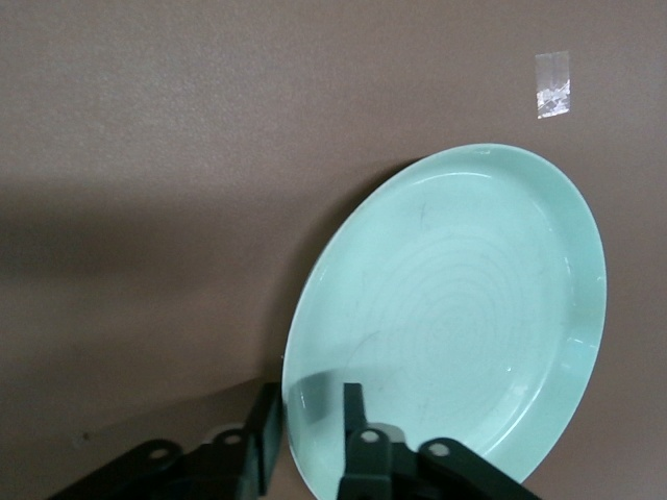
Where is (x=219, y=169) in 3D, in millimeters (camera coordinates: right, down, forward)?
(-40, -29, 138)

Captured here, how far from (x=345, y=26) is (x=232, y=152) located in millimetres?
64

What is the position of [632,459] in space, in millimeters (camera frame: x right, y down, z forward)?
(212, 147, 288)

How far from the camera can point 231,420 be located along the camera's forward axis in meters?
0.156

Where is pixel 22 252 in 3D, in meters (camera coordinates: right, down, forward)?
(-0.093, -0.001, 0.119)

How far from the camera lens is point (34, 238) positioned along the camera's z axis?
120 millimetres

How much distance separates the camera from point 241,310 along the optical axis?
14.9cm

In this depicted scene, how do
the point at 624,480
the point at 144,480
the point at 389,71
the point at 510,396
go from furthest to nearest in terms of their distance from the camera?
the point at 624,480, the point at 510,396, the point at 389,71, the point at 144,480

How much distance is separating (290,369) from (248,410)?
0.090 ft

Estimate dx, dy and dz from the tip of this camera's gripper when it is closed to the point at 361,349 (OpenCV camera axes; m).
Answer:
(0.021, -0.022, 0.008)

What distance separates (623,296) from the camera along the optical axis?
25.2 cm

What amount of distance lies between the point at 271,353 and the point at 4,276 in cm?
8.9

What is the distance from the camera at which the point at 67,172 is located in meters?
0.120

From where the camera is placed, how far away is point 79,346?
129 millimetres

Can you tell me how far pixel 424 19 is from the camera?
0.162 m

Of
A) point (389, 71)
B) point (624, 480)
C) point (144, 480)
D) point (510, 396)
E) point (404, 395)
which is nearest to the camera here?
point (144, 480)

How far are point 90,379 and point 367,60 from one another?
15.0cm

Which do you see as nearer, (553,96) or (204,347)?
(204,347)

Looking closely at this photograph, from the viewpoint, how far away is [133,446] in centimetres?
14.1

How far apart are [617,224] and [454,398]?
0.474 feet

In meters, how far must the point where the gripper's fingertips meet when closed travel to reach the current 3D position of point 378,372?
0.034

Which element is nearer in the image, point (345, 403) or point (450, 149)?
point (345, 403)

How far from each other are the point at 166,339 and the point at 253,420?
4.1cm

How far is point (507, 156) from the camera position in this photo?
0.579ft

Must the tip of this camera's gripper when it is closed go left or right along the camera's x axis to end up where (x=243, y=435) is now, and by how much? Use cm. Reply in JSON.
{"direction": "left", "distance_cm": 1.8}

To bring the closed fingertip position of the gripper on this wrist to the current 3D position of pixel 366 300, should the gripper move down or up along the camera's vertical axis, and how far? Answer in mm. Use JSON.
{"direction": "up", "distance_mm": 43}

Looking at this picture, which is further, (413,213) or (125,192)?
(413,213)
